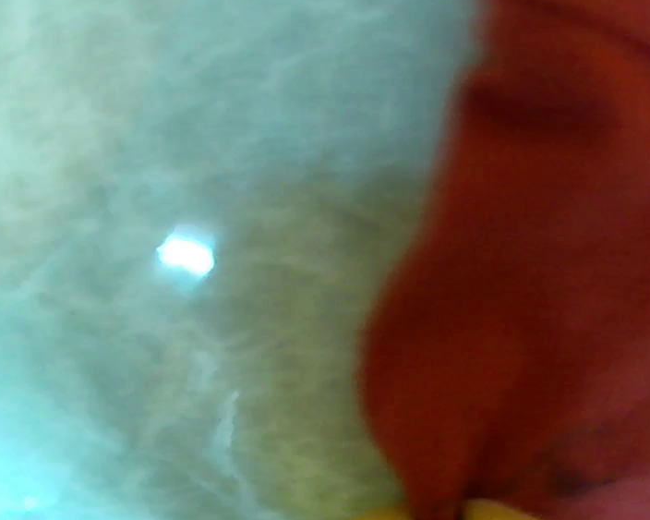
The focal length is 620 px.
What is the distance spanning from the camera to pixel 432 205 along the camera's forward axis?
74 mm

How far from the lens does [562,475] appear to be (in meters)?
0.09

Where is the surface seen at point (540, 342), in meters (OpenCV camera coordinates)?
(0.028, 0.011, 0.079)

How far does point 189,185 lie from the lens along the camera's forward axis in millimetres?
76

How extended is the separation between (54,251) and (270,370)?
0.04 meters

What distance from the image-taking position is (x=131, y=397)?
89 millimetres

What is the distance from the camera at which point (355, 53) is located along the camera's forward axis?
0.07 metres

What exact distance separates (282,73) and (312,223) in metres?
0.02

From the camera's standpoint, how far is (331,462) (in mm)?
91

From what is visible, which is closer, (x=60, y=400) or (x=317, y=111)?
(x=317, y=111)

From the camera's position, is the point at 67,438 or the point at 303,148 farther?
the point at 67,438

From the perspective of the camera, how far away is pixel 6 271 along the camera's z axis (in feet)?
0.27

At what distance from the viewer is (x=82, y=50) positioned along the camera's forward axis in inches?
2.79

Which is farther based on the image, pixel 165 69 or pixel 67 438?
pixel 67 438

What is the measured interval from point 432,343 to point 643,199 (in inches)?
1.30

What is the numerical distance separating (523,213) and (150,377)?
0.06 meters

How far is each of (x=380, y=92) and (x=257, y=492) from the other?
0.07 meters

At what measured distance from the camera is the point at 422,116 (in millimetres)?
70

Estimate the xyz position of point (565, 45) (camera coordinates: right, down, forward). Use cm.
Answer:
(2.8, -2.5, 6.5)

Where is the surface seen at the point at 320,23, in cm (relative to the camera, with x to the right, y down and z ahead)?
(-0.1, -2.7, 6.7)

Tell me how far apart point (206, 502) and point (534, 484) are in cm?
5.3
